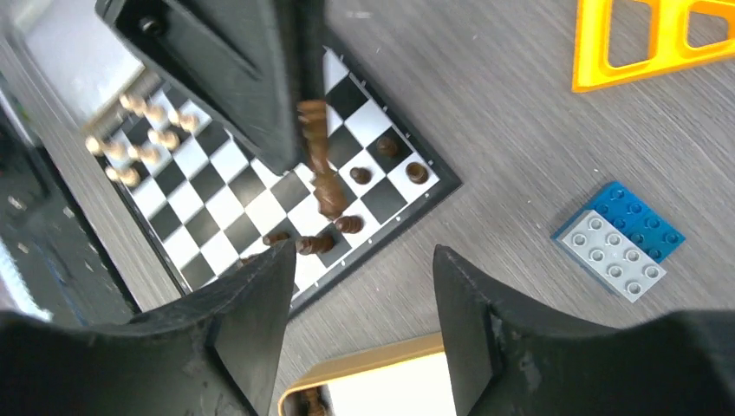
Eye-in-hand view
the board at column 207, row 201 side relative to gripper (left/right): left
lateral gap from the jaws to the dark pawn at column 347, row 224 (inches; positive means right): -0.6
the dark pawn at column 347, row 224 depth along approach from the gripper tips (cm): 11.6
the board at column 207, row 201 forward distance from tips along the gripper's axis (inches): 6.2
